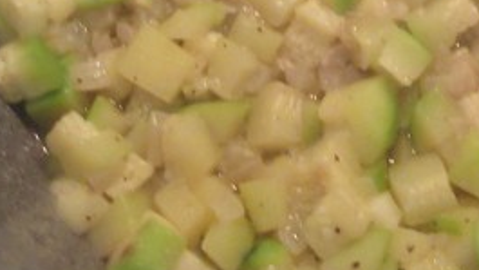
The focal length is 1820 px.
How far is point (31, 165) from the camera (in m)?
0.412
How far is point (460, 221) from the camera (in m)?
0.395
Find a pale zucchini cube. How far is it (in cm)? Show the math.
Position in the image: (85, 149)
Edge pixels: (49, 131), (120, 169)
Apparent size = √((120 − 49)² + (169 − 131)²) = 81 px
Physical size ≈ 1.8 cm
Distance from the camera = focal length × physical size / apparent size = 1820 × 1.8 / 81 = 40.4 cm
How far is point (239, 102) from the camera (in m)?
0.411
